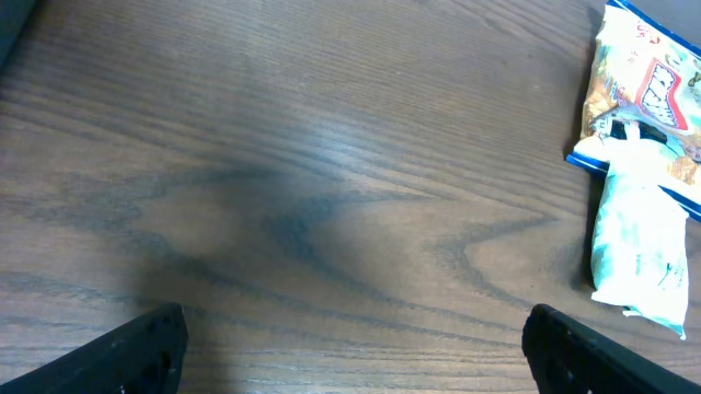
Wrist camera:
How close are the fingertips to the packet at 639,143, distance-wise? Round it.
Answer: About 32 centimeters
